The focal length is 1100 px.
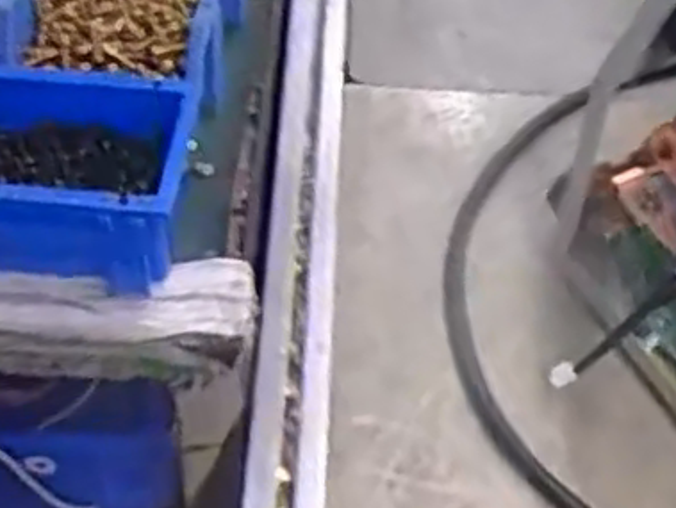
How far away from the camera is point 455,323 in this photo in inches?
24.71

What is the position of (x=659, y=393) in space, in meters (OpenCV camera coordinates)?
(0.177, 0.076, 0.605)

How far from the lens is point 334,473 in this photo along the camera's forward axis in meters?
0.567

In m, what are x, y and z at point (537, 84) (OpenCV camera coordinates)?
(0.138, -0.117, 0.749)

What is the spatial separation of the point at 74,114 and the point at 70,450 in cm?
24.0

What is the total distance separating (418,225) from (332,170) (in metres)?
0.072

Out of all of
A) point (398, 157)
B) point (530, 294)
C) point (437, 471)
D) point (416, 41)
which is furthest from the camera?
point (416, 41)

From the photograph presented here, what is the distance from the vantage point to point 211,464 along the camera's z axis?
2.206ft

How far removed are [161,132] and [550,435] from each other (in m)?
0.268

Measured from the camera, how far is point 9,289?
601mm

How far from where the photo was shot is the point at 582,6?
79.7cm

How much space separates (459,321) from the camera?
0.627m

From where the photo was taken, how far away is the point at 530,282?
649 mm

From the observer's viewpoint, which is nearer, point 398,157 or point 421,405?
point 421,405

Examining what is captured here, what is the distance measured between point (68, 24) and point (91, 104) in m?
0.079

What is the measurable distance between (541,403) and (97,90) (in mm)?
296

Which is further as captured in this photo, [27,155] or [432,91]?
[432,91]

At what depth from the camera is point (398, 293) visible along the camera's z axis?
63.9 centimetres

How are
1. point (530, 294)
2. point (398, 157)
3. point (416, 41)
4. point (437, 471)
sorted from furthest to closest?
1. point (416, 41)
2. point (398, 157)
3. point (530, 294)
4. point (437, 471)

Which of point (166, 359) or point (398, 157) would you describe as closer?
point (166, 359)

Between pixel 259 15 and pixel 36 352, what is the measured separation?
0.310m

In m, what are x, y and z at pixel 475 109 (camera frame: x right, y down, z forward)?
(0.093, -0.098, 0.739)

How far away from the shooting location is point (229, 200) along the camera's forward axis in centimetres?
64.3
